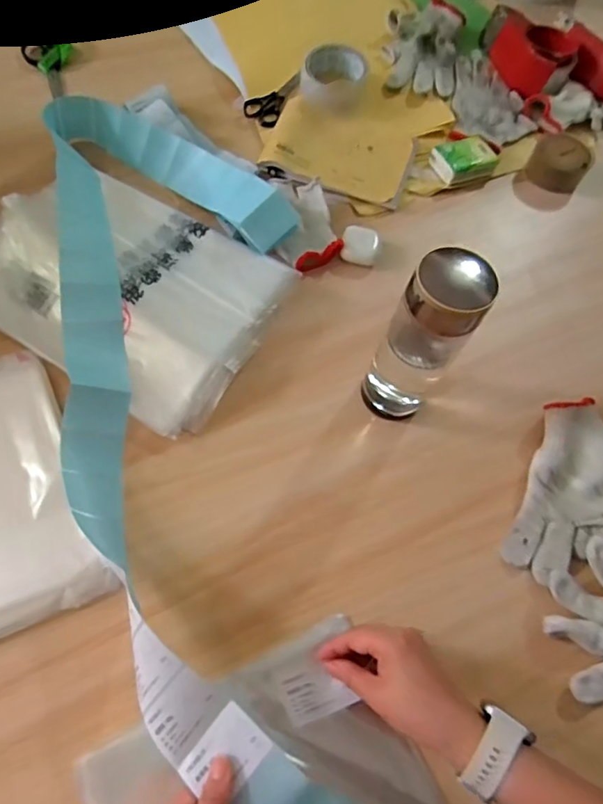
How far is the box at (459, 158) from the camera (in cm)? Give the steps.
Edge pixels: (431, 169), (495, 151)
Actual size: about 8.7 cm
Size in the image = sqrt((495 - 431)^2 + (169 - 151)^2) = 66 px
Focal length: about 540 px
Distance = focal length * actual size / size in the image = 540 * 8.7 / 66 = 71.2 cm
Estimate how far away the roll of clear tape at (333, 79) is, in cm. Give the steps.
Edge pixels: (299, 76), (367, 76)
Actual size: about 9.3 cm
Size in the image = 367 - 299 = 68 px
Distance = focal length * actual size / size in the image = 540 * 9.3 / 68 = 73.9 cm
